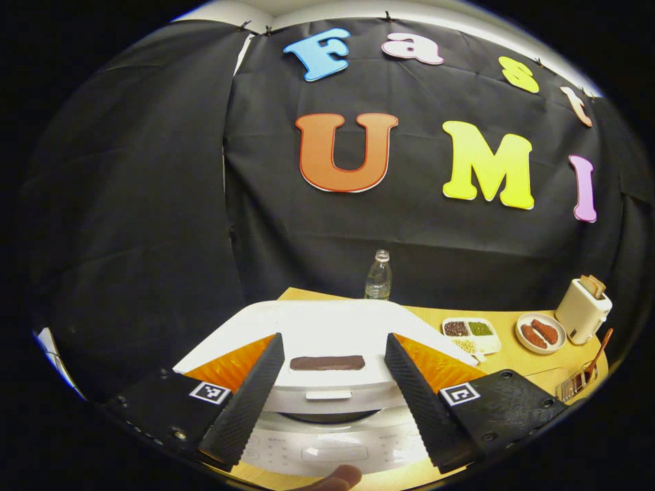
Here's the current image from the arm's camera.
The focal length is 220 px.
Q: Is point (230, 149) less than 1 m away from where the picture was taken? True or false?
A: true
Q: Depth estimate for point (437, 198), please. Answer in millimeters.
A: Looks like 553 mm.
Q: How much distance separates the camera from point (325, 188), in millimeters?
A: Approximately 621 mm.
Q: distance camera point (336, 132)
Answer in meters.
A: Looks like 0.564 m.
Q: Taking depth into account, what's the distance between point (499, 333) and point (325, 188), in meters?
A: Around 0.670 m, point to point.
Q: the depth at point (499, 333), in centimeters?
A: Its depth is about 38.1 cm.
